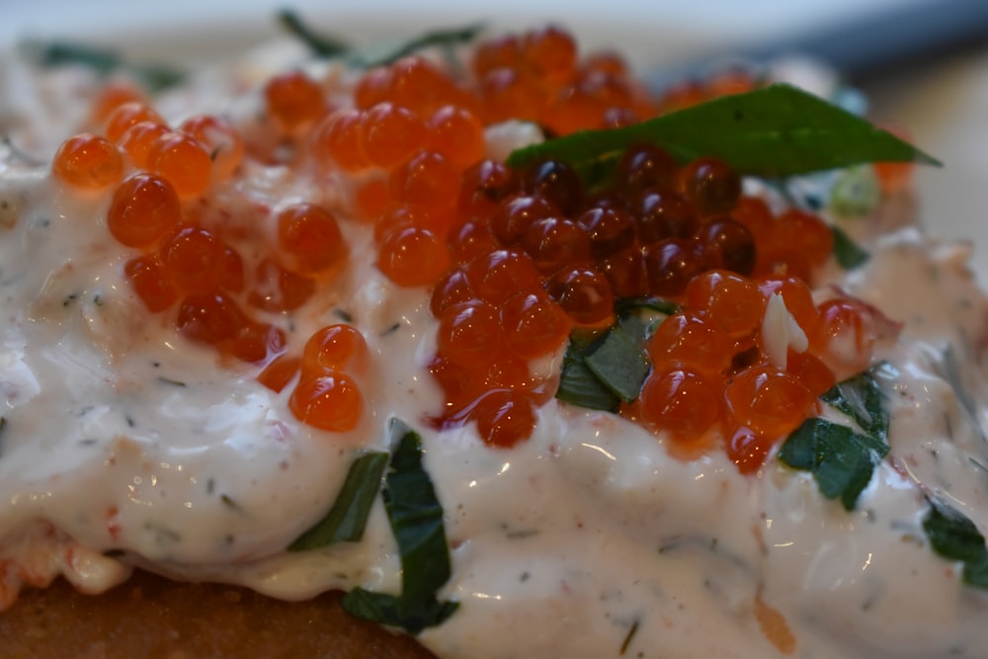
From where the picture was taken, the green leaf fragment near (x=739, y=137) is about 4 inches away.
